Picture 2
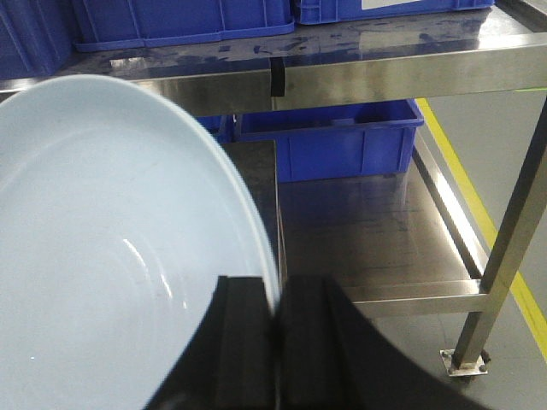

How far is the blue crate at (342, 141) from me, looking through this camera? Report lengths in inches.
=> ~43.5in
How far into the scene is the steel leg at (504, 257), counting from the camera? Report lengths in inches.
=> ~30.6in
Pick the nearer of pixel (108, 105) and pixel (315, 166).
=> Pixel (108, 105)
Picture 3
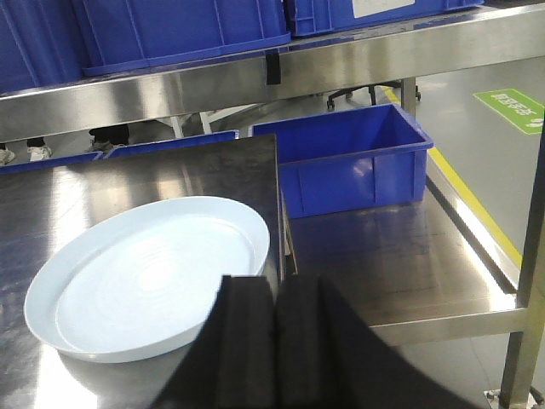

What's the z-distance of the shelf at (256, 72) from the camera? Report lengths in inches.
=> ~21.6in
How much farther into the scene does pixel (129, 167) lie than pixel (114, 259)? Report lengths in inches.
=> ~7.7in
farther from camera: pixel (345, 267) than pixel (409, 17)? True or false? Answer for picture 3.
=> True
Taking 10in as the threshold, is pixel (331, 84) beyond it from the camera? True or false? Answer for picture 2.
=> True
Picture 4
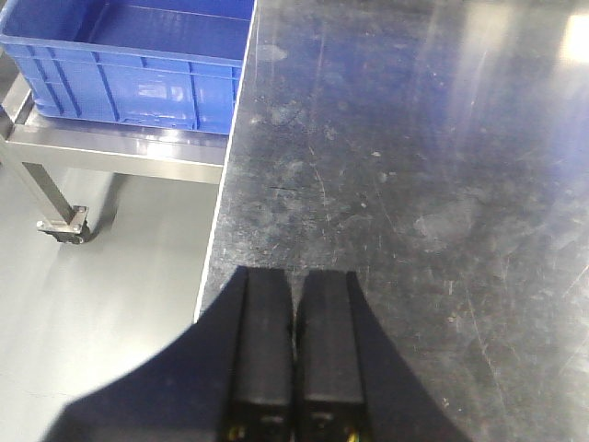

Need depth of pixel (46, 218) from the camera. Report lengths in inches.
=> ~39.6in
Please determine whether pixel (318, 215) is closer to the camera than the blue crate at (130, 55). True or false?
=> True
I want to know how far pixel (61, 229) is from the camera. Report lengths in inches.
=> ~40.8in
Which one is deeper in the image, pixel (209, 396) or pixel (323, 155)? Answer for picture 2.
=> Pixel (323, 155)
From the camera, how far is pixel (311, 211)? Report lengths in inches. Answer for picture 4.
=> ~10.5in
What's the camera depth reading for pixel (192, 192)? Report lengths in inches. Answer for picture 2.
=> ~6.1in
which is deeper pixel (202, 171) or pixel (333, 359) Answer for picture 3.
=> Pixel (202, 171)
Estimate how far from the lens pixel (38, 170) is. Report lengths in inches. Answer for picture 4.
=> ~34.0in
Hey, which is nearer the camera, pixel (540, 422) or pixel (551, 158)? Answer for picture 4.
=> Pixel (540, 422)
